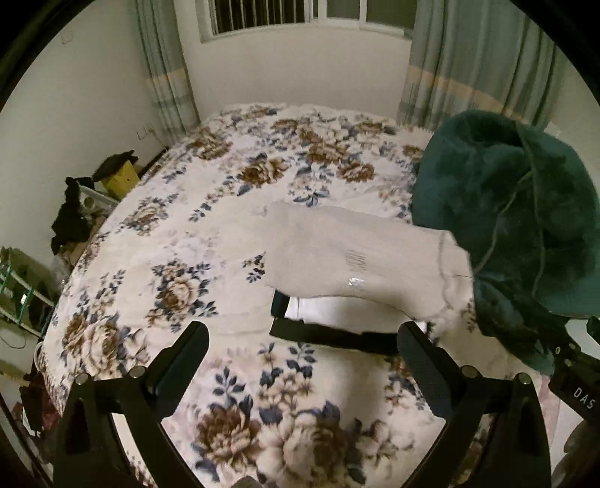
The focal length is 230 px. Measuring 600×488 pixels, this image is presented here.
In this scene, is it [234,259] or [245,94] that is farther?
[245,94]

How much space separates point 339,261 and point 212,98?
1638 millimetres

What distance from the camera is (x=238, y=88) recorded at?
1.180 m

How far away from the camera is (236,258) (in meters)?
0.510

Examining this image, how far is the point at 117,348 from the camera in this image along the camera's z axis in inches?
14.71

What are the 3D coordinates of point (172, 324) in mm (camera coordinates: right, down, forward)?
(-273, 152, 417)

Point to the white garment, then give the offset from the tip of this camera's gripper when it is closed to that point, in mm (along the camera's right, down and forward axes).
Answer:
(348, 258), offset (65, -28, 172)

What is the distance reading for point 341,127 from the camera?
2.727 ft

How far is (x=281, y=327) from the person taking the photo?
1.267 ft

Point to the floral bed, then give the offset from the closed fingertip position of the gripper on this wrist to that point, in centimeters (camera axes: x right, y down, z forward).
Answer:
(180, 233), offset (-32.3, -9.0, 42.6)

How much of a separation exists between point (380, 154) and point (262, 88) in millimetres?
960

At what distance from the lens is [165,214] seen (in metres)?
0.598

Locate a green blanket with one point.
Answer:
(517, 210)

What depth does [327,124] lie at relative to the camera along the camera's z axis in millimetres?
852

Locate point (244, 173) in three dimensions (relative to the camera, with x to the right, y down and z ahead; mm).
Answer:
(-176, -253, 683)

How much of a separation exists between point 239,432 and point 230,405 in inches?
2.22

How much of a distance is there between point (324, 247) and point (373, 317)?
119mm

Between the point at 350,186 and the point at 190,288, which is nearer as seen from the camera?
the point at 190,288

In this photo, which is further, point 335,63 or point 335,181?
point 335,63

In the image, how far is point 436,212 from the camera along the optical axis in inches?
19.24
